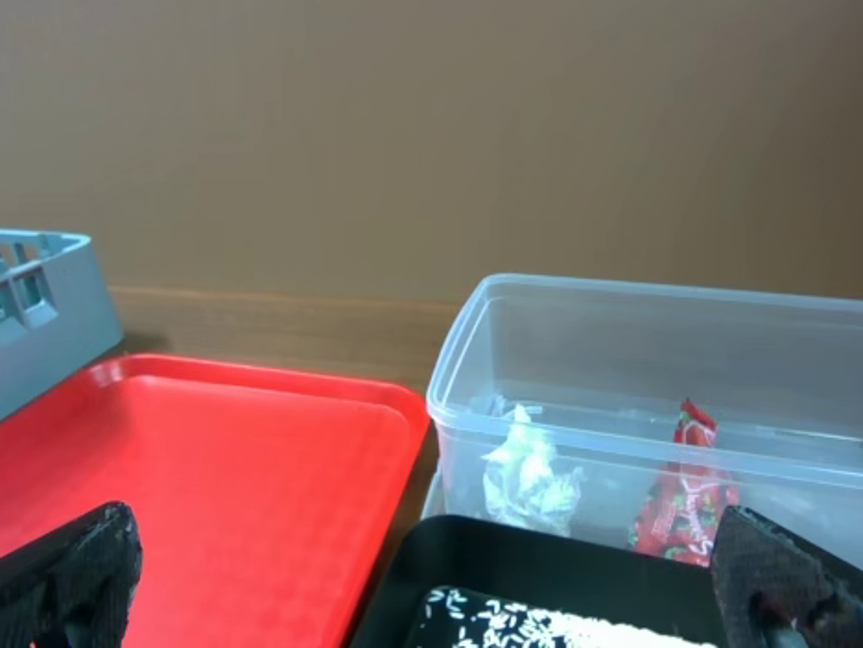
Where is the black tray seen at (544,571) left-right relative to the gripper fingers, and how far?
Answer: Roughly 5.7 cm right.
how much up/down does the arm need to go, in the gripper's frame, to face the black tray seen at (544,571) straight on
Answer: Just 16.5 cm down.
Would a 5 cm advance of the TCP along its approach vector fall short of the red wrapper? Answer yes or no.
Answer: Yes
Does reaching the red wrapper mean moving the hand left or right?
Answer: Right!
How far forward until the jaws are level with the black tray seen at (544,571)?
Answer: The black tray seen at (544,571): 14.2 cm.
